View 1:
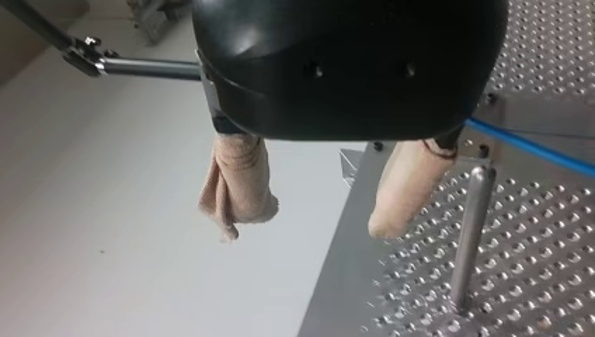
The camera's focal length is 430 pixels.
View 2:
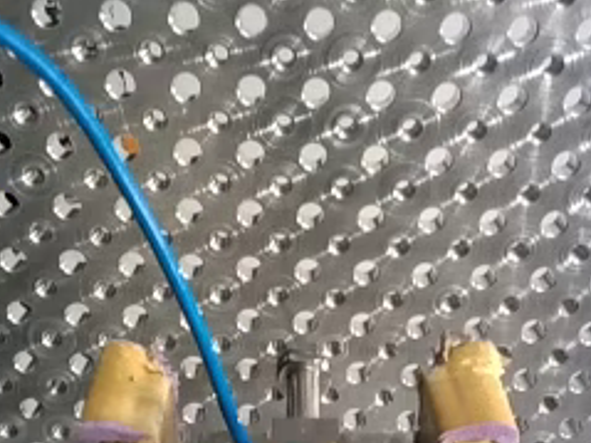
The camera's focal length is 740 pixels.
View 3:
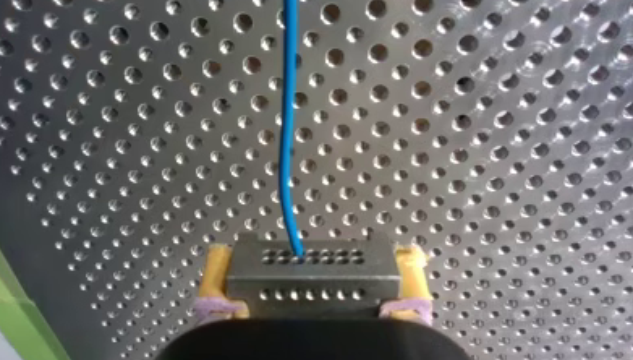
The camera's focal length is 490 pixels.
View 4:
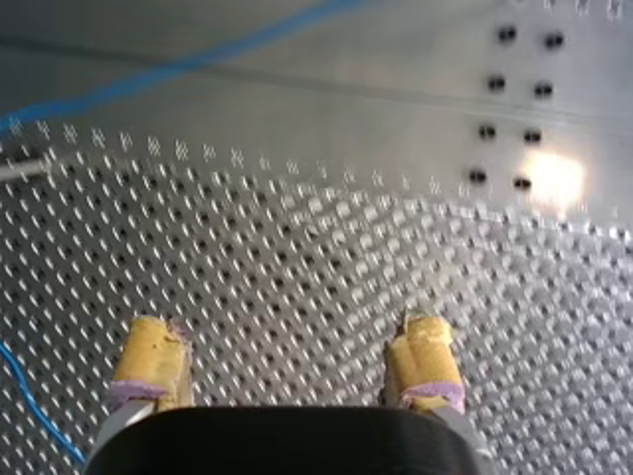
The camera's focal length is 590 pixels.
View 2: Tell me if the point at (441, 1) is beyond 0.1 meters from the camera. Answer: Yep
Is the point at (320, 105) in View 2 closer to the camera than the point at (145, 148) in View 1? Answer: Yep
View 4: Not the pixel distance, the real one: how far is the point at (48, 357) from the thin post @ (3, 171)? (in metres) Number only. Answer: 0.16
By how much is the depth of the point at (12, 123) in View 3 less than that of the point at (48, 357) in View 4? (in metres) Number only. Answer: 0.19
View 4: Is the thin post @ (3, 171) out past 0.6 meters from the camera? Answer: Nope
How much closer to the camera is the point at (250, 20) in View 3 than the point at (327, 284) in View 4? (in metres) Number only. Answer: 0.21
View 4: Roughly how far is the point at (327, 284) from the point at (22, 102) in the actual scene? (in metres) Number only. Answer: 0.25
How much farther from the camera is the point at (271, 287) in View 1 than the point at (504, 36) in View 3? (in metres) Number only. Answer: 0.98
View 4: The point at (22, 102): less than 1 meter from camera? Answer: Yep
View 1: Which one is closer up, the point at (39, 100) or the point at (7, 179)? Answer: point at (7, 179)
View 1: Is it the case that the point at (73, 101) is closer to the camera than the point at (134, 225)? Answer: Nope
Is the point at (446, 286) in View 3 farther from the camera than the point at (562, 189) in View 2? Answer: Yep
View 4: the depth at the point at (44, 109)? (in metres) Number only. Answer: 0.41
